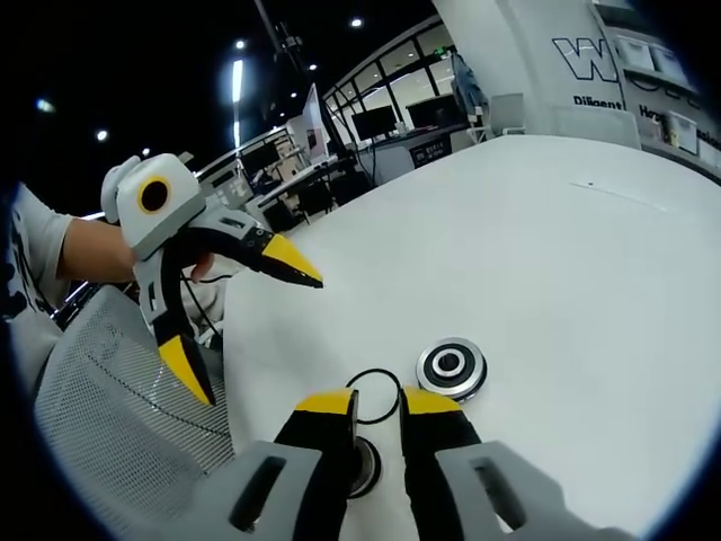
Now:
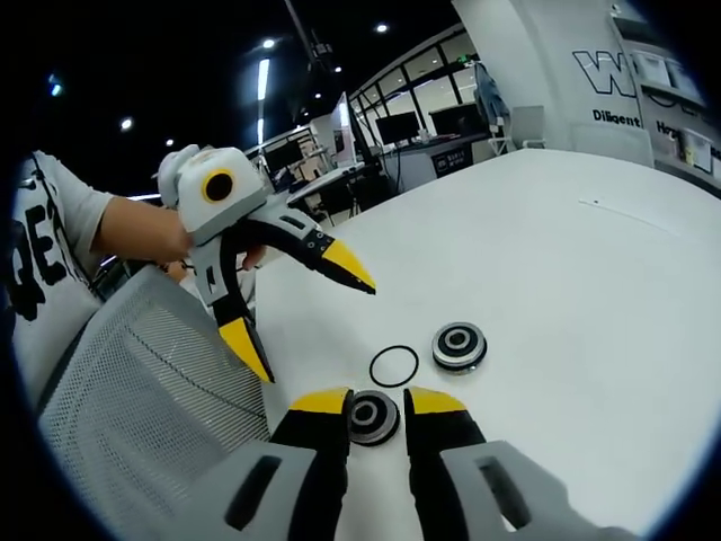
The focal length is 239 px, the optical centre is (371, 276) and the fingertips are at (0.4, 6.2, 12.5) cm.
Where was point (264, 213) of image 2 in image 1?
[204, 218]
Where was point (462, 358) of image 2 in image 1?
[456, 389]
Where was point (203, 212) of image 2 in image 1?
[142, 224]
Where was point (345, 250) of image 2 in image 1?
[288, 245]
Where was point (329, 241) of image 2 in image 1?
[269, 237]
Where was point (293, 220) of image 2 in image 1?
[232, 221]
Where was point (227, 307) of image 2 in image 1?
[167, 324]
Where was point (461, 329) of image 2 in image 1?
[452, 349]
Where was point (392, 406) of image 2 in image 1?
[370, 450]
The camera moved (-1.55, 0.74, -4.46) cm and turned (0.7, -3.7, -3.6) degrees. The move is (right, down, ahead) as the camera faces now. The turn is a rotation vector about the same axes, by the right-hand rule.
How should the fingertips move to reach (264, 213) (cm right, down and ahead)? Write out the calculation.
Match in image 1: (204, 218)
Lens distortion: too large to triangulate
Depth ≈ 18.7 cm
Right of the camera ≈ -9.3 cm
Down from the camera ≈ -5.4 cm
From the fingertips = (right, down, depth) - fingertips = (-9.3, -5.4, 18.7) - (0.4, 6.2, 12.5) = (-9.7, -11.6, 6.2) cm
If I closed now, would that point be between the fingertips? no
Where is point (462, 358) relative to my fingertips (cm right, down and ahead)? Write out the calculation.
Match in image 1: (456, 389)
Lens distortion: too large to triangulate
Depth ≈ 15.7 cm
Right of the camera ≈ 6.6 cm
Down from the camera ≈ 6.0 cm
From the fingertips = (right, down, depth) - fingertips = (6.6, 6.0, 15.7) - (0.4, 6.2, 12.5) = (6.2, -0.2, 3.2) cm
If I closed now, would that point be between the fingertips? no
